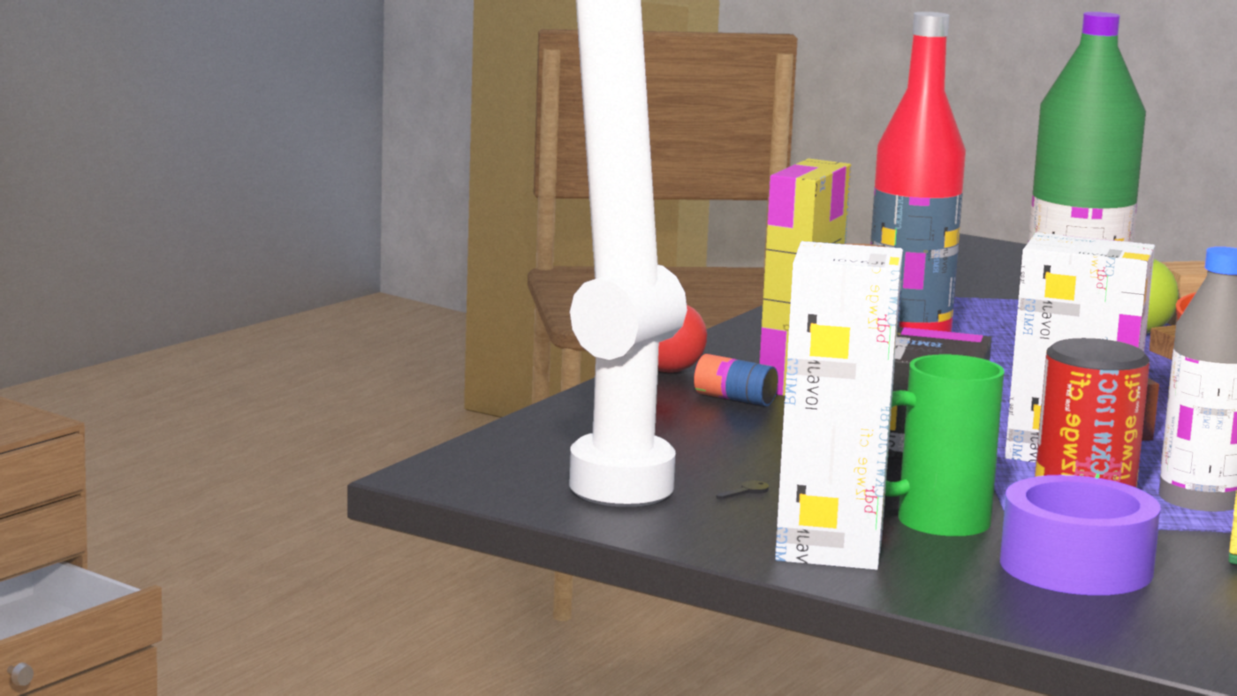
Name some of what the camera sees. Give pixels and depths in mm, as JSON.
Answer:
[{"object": "mug", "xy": [949, 444], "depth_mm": 1653}, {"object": "bottle", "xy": [922, 183], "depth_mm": 2034}]

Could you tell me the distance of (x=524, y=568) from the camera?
388.7cm

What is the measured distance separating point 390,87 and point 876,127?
4.188ft

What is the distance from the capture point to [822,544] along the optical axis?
1.600 m

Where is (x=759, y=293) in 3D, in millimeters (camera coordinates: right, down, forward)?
(225, -87, 3820)

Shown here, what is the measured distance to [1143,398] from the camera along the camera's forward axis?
68.08 inches

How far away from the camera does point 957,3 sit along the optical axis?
4520 mm

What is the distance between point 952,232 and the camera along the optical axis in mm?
2059

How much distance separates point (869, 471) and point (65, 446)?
1735 millimetres

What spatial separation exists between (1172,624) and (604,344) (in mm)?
431

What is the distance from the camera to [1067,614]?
153.6 cm

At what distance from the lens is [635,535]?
64.78 inches

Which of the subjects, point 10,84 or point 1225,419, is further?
point 10,84

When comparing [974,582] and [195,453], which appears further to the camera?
[195,453]

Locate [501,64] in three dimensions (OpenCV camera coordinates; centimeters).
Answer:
(-21.9, -53.0, 448.9)

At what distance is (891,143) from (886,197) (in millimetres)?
46

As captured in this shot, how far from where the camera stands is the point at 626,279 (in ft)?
5.485

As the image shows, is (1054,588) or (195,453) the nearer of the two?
(1054,588)
